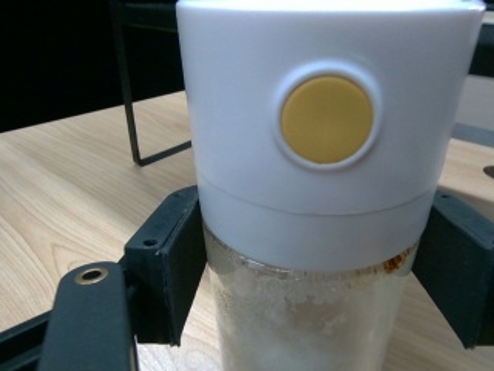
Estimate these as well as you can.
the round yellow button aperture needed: 1.5 centimeters
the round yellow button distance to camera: 5.3 centimeters
